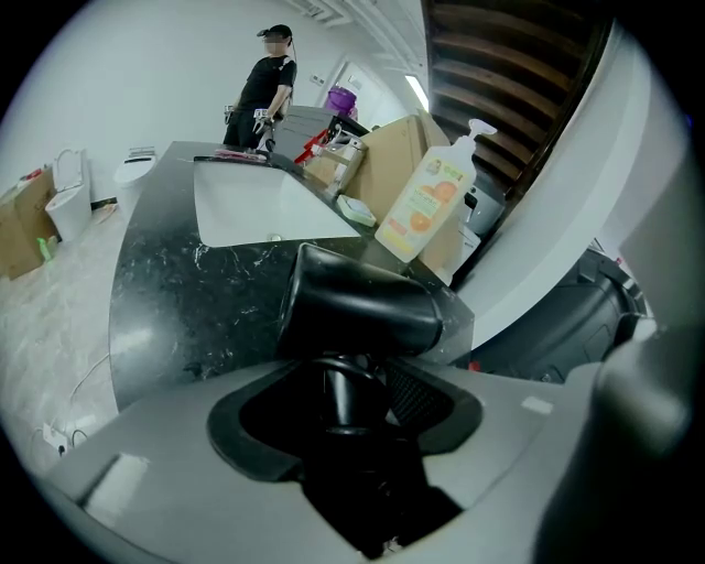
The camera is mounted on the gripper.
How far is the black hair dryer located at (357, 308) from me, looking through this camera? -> 8.7 centimetres
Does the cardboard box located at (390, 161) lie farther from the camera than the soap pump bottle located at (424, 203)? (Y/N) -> Y
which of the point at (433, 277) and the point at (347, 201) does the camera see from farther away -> the point at (347, 201)
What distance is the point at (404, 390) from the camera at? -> 7.4 centimetres
